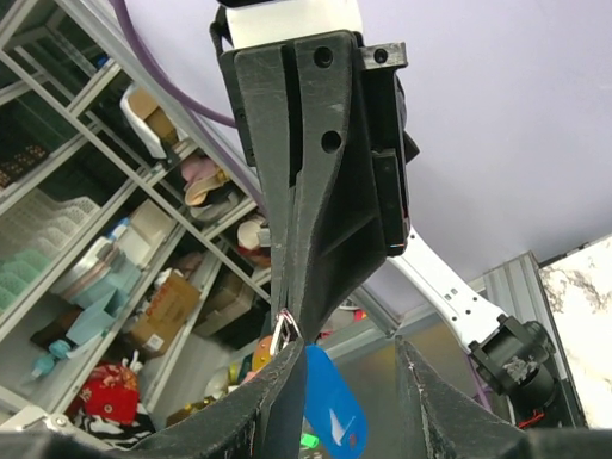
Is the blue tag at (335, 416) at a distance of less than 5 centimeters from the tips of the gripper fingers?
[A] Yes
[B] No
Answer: [A] Yes
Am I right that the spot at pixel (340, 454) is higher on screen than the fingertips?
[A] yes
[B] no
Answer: [B] no
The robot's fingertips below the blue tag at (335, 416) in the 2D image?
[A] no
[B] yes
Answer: [A] no
